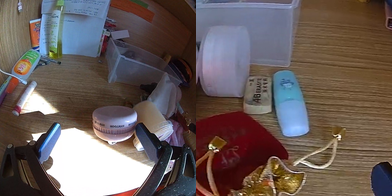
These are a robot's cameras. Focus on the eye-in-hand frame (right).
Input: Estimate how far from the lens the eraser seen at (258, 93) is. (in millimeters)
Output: 197 millimeters
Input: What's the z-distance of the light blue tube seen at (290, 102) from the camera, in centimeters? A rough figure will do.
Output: 18 centimeters
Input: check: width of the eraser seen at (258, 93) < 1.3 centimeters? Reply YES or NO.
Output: NO
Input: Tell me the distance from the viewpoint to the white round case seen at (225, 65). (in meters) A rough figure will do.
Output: 0.16 meters
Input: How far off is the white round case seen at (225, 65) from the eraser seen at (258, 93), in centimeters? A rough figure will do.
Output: 4 centimeters
